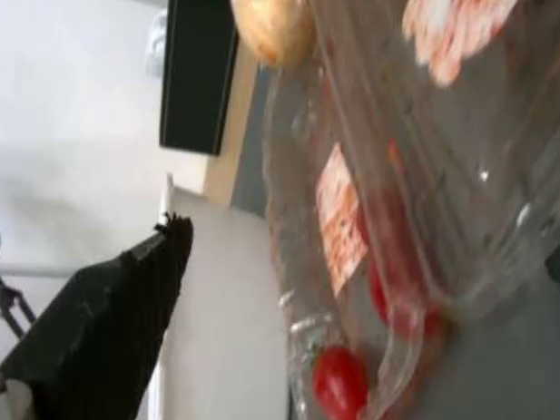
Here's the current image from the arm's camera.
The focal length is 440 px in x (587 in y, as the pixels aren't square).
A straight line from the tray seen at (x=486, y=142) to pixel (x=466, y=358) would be 6.0 centimetres long.
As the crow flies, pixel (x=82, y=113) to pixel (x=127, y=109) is 7.5 centimetres.
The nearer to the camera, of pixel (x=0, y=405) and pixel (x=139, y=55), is pixel (x=0, y=405).
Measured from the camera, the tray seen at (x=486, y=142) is 14.6 centimetres away.
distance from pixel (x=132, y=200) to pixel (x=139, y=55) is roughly 25.9 centimetres
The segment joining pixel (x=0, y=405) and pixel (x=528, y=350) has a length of 13.4 centimetres.
